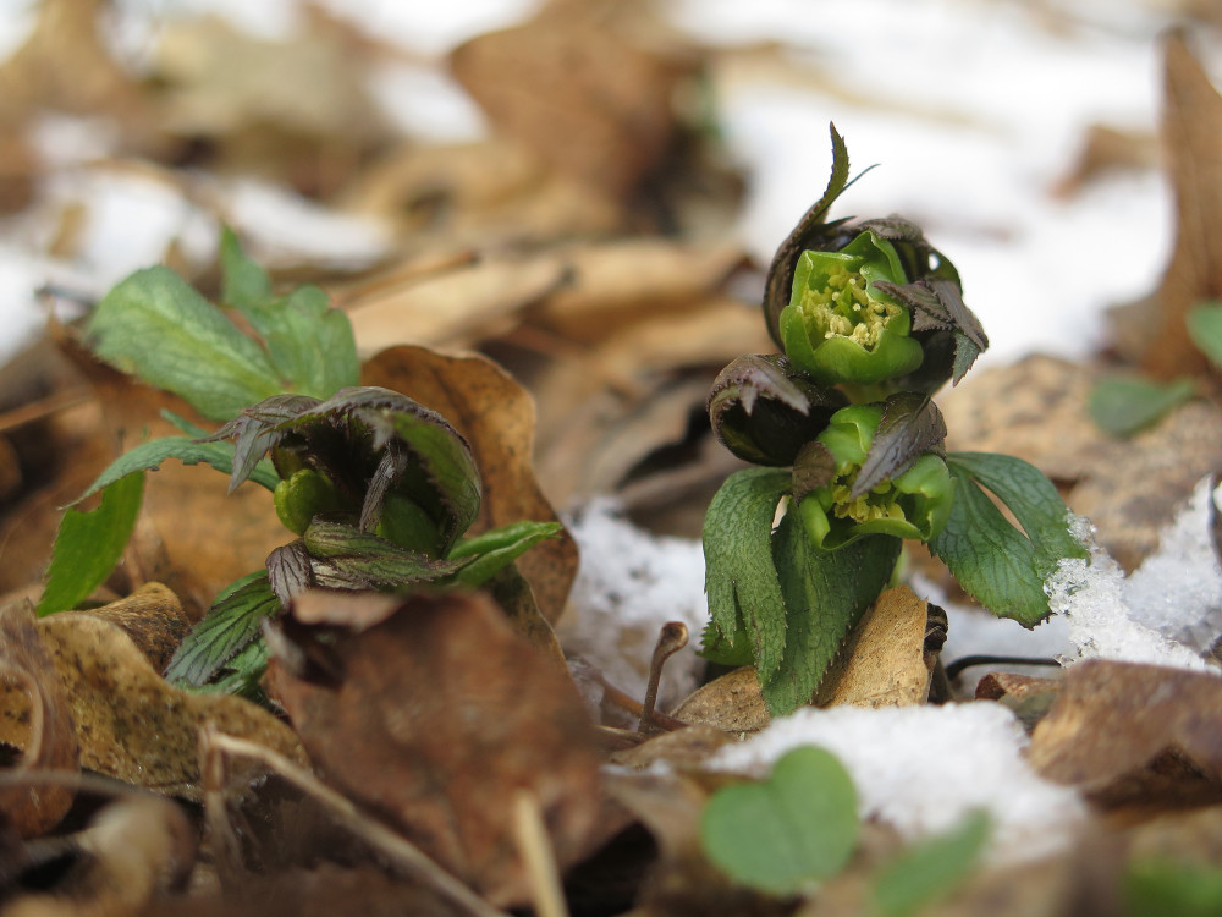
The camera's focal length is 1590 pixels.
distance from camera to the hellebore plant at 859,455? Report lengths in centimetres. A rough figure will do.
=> about 24 cm
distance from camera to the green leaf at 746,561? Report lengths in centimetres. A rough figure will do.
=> about 24 cm
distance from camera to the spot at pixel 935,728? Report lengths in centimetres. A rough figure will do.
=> about 22 cm
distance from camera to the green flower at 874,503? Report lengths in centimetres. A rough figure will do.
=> about 24 cm
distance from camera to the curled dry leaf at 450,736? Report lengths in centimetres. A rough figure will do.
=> about 21 cm
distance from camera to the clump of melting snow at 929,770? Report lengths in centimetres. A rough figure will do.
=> about 22 cm
